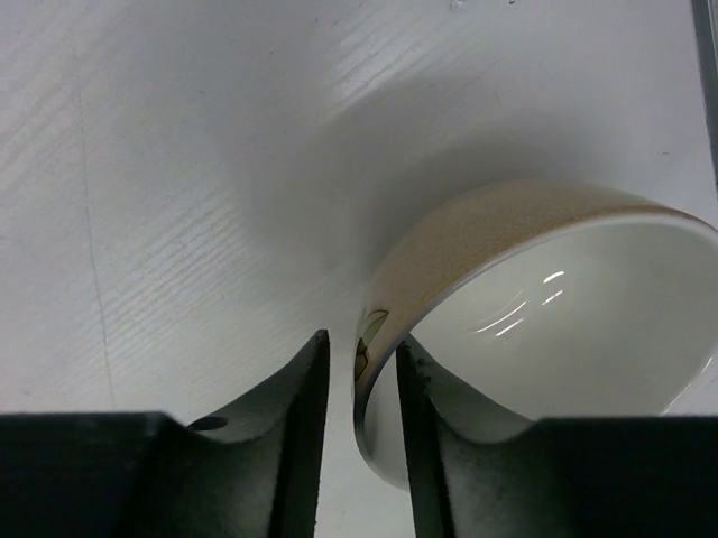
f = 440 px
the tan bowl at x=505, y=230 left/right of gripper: Right
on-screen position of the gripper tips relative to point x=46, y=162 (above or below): Below
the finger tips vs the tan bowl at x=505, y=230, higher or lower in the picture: Lower
